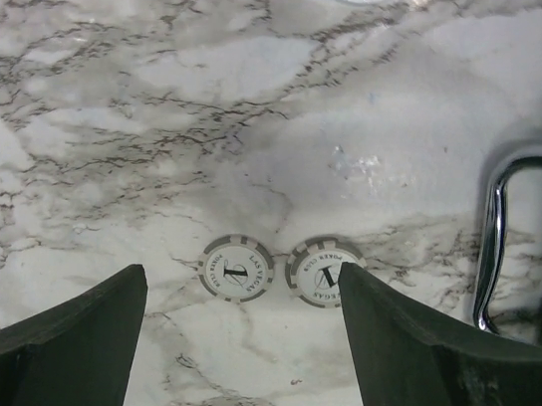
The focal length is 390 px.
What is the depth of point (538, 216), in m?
0.19
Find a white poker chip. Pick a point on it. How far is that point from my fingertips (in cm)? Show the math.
Where the fingertips would meet: at (242, 271), depth ≈ 14.9 cm
White poker chip: at (234, 265), depth ≈ 20.7 cm
Forward = object depth − fingertip depth = 20.7 − 14.9 = 5.8 cm
Right of the fingertips ≈ -0.7 cm
Down from the fingertips ≈ 0.4 cm
Straight-line distance = √(forward² + right² + down²) = √(5.8² + (-0.7)² + 0.4²) = 5.9 cm
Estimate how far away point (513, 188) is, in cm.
18.3
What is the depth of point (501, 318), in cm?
21.7
